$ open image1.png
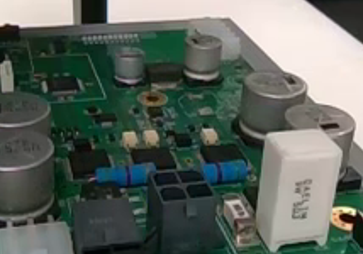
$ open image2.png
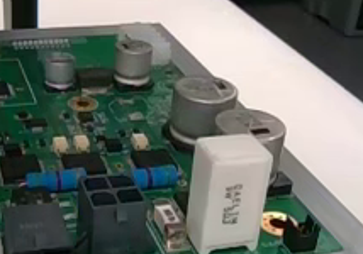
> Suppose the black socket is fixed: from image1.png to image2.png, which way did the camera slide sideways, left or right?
Right
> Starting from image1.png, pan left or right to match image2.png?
Right
